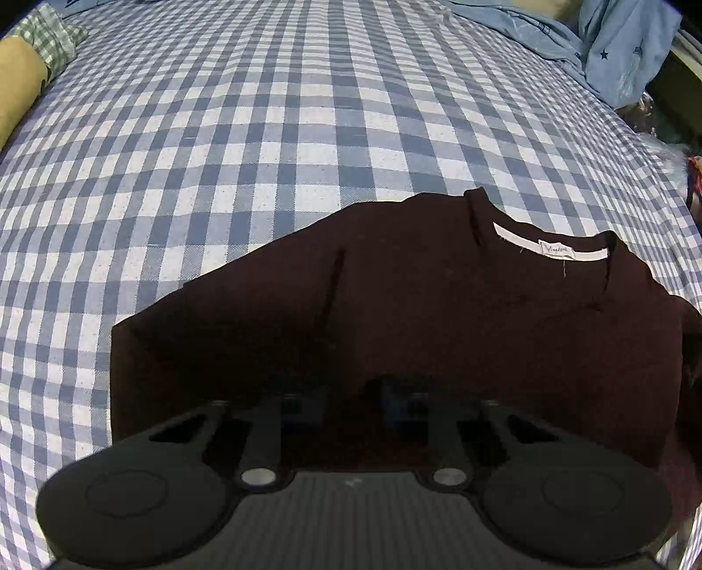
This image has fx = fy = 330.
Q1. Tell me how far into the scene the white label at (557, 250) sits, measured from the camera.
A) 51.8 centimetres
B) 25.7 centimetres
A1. B) 25.7 centimetres

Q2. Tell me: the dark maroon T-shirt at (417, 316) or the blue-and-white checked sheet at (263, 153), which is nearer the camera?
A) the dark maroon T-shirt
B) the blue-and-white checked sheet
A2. A) the dark maroon T-shirt

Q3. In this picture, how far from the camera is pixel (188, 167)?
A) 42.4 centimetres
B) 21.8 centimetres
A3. B) 21.8 centimetres

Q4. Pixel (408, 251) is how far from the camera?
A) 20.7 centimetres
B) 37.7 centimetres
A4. A) 20.7 centimetres

